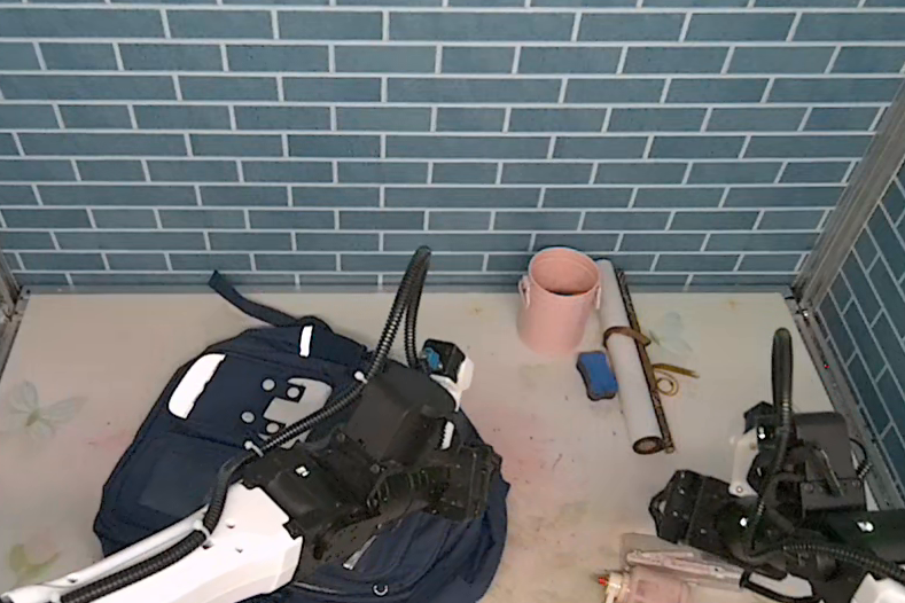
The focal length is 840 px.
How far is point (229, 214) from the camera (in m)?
1.168
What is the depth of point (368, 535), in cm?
60.7
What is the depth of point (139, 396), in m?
1.099
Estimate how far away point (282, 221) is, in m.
1.177
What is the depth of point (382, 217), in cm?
117.1
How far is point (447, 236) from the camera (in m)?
1.209
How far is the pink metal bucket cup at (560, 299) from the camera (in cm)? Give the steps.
Edges: (560, 245), (560, 353)
True span ≈ 14.8 cm
Apparent span = 353 - 245 = 108 px
Distance = focal length · true span / apparent span = 840 · 14.8 / 108 = 115.1 cm
